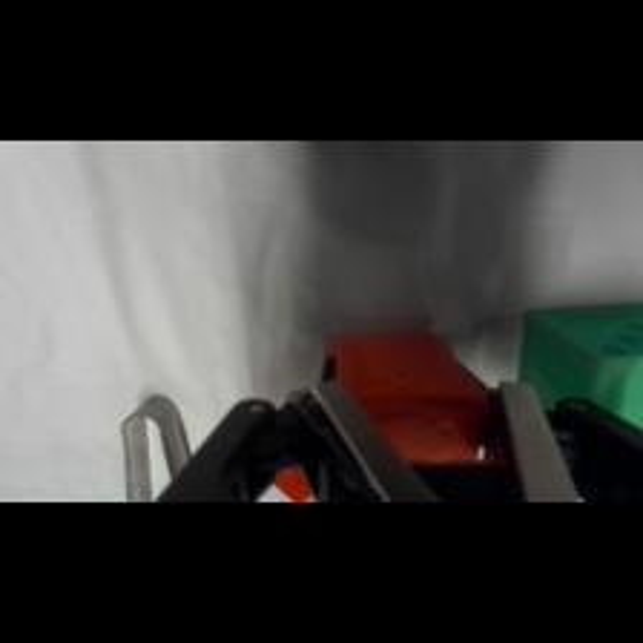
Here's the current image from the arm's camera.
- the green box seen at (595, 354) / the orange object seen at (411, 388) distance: 7 centimeters
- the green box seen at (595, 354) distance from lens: 13 centimeters
